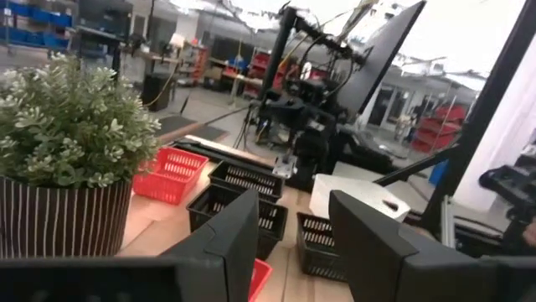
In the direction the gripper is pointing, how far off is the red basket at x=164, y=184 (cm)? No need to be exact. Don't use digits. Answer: Thirty-two centimetres
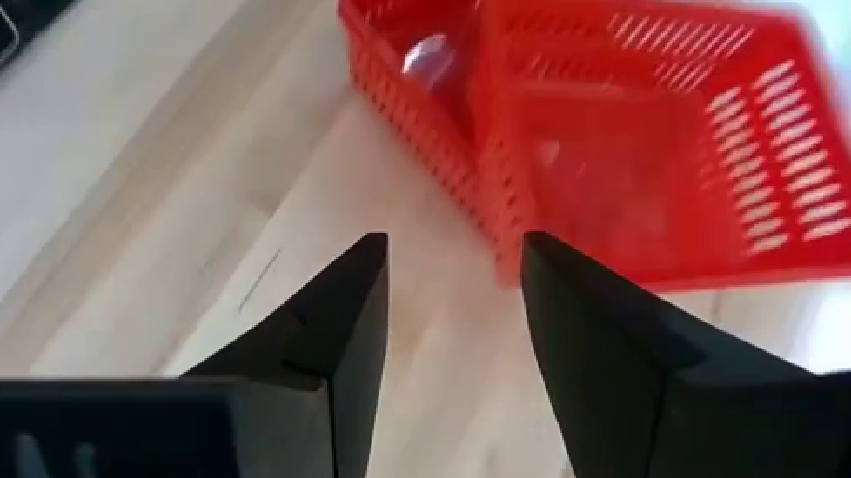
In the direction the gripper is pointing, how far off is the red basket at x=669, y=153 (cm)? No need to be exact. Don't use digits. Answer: Twenty centimetres
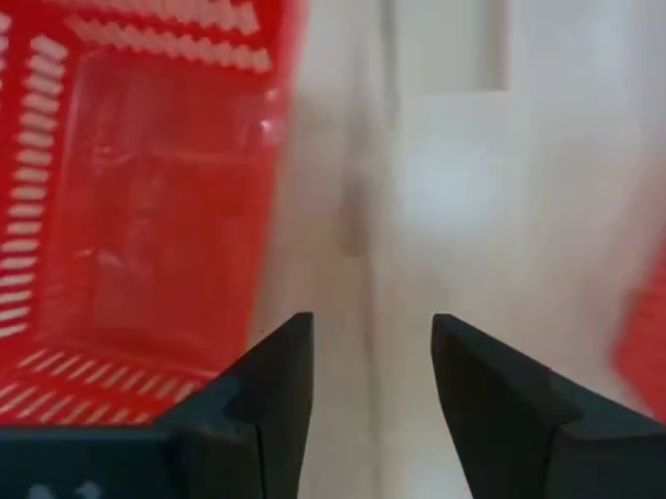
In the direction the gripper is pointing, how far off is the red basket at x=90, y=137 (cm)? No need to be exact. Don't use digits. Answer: Ten centimetres
